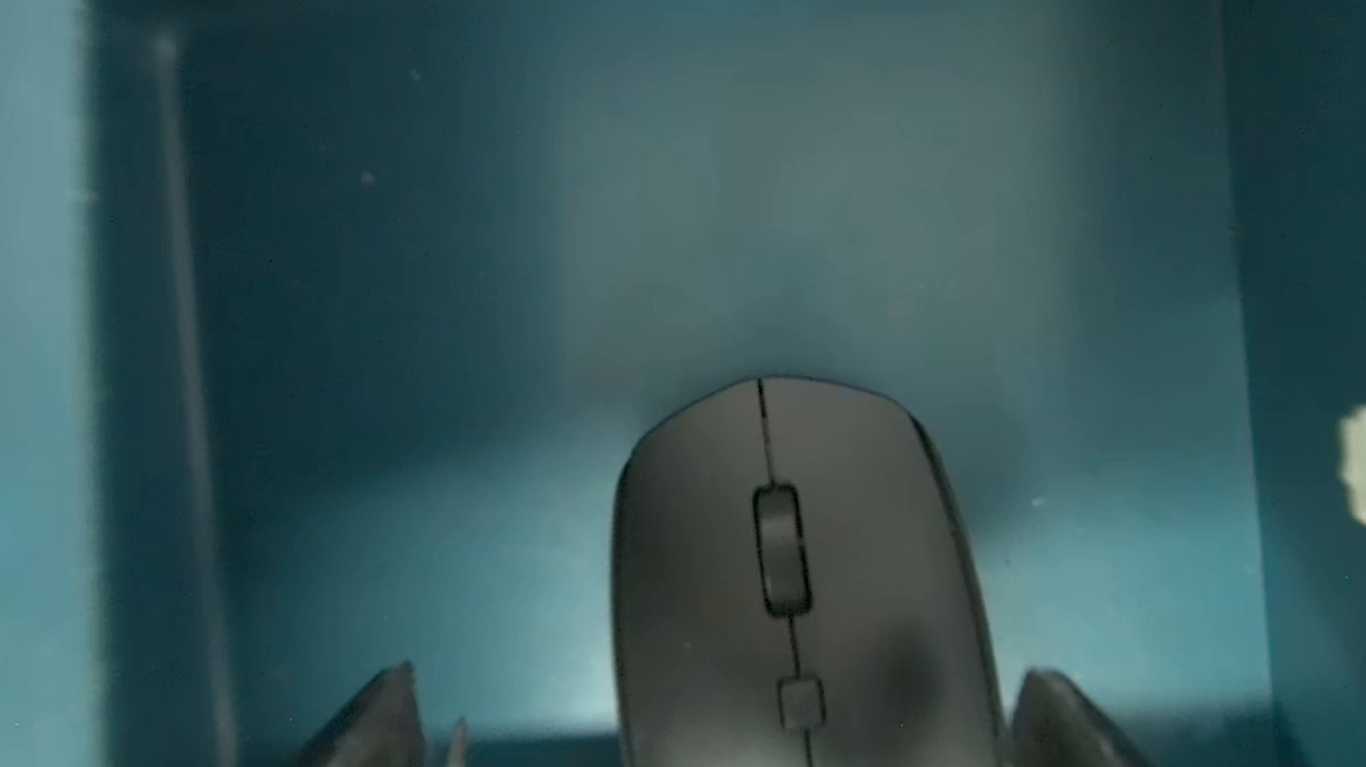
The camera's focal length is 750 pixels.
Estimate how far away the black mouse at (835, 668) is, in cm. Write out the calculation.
Physical span ≈ 5.6 cm
Endpoints: (617, 685), (992, 657)
Span in pixels = √((992 - 617)² + (685 - 657)²) = 376 px
Distance from the camera = focal length × physical span / span in pixels = 750 × 5.6 / 376 = 11.2 cm
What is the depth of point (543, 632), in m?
0.152
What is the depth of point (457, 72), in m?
0.149
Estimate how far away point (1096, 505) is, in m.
0.139
